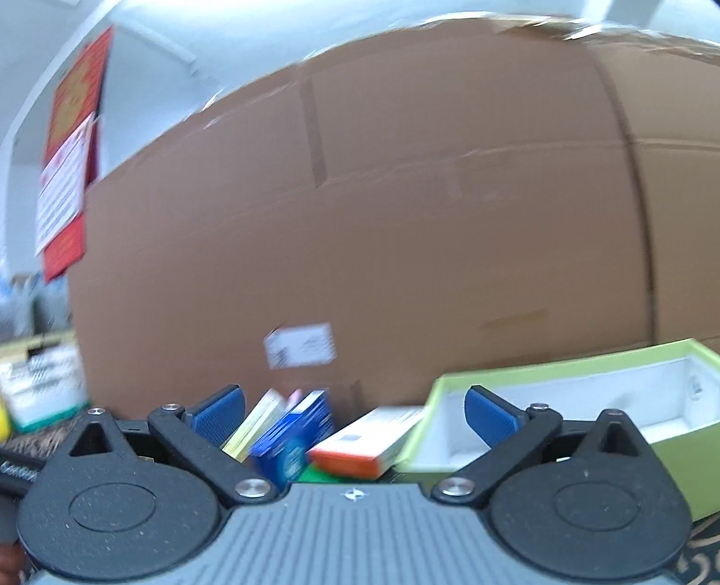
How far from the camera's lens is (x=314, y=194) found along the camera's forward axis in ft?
1.19

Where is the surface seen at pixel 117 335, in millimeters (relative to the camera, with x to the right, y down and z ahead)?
(-442, 74, 512)

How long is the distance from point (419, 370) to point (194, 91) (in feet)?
7.85

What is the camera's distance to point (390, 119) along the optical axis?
328 mm

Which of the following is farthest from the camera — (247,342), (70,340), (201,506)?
(70,340)

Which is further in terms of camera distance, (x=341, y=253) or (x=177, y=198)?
(x=177, y=198)

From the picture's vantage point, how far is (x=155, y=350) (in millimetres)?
475

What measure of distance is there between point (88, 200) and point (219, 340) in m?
0.46

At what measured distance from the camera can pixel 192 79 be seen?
1.84 m

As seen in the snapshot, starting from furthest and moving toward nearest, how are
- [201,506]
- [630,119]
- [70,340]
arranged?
[70,340] → [630,119] → [201,506]

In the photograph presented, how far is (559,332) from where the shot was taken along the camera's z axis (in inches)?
11.64

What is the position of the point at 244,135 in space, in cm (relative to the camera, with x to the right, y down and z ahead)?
(-14.6, -19.9, 38.6)

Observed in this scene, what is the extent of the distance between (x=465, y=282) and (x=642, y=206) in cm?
21.4

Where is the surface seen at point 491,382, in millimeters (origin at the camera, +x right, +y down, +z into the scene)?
(126, 86, 306)

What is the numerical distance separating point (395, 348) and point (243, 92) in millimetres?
375

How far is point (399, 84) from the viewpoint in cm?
31.9

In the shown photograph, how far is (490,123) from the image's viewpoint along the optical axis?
0.977 ft

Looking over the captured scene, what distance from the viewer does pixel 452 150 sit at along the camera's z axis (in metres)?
0.31

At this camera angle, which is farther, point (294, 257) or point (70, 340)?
point (70, 340)

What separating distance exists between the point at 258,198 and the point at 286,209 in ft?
0.14

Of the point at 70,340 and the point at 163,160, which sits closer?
the point at 163,160

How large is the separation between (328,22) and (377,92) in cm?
187.1

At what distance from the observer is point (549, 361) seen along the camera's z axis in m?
0.30
